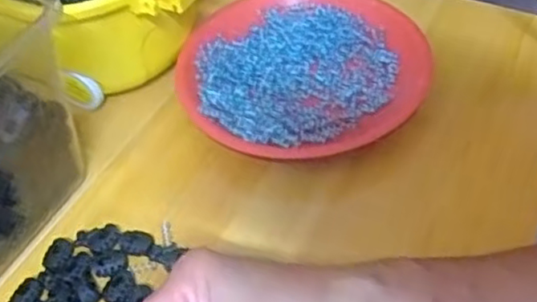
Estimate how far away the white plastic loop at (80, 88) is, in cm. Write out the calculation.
Endpoints: (61, 76), (105, 98)
Physical size ≈ 3.9 cm
Size in the image = sqrt((105 - 61)^2 + (98 - 76)^2) = 49 px
Focal length ≈ 630 px
Depth = focal length * physical size / size in the image = 630 * 3.9 / 49 = 50.1 cm
